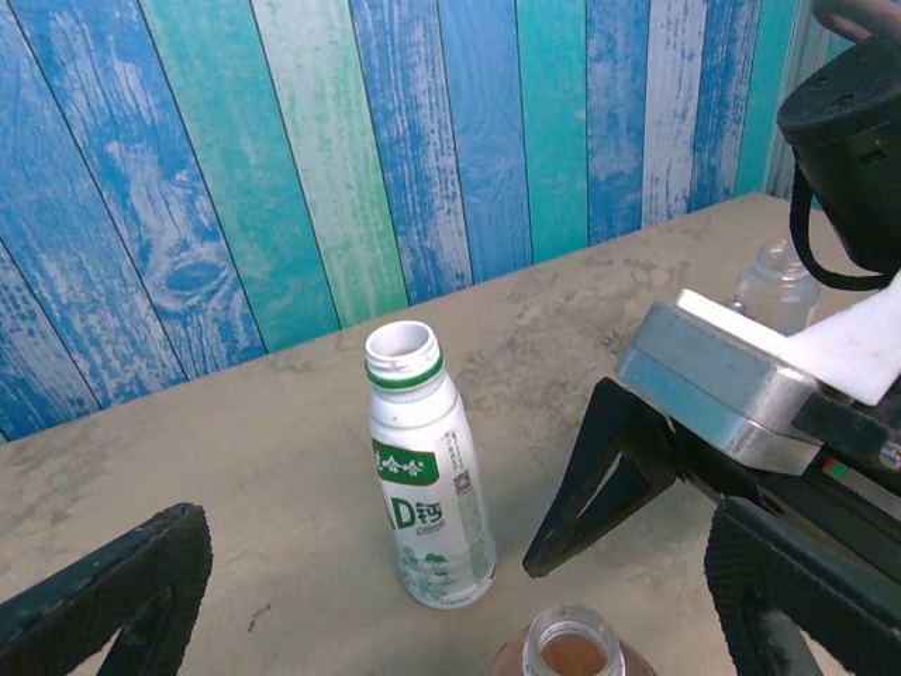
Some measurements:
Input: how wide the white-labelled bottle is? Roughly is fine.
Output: 2in
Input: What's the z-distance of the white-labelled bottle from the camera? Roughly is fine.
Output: 12in
